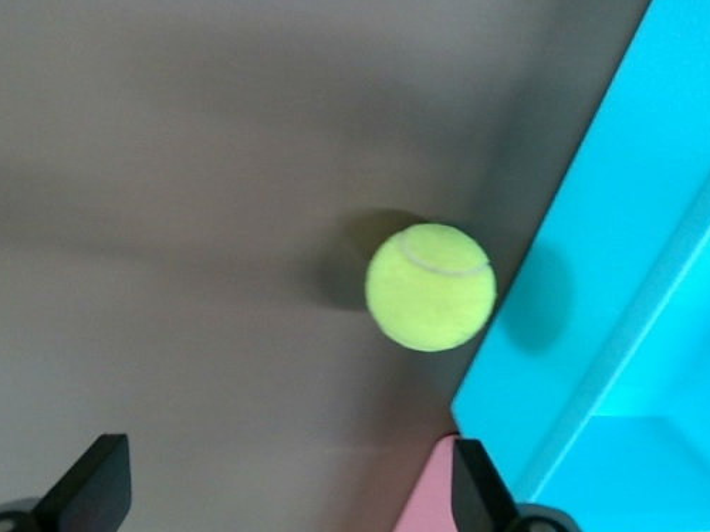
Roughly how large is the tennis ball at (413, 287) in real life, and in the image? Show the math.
Physical size ≈ 6.9 cm
Endpoints: (365, 287), (496, 287)
Size in pixels = 496 - 365 = 131 px
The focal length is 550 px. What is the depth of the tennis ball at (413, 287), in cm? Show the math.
Distance from the camera = focal length × physical size / size in pixels = 550 × 6.9 / 131 = 29.0 cm
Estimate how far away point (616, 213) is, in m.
0.28
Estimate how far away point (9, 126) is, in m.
0.24
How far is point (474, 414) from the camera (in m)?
0.37
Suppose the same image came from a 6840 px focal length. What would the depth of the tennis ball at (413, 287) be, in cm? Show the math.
Distance from the camera = focal length × physical size / size in pixels = 6840 × 6.9 / 131 = 360.3 cm
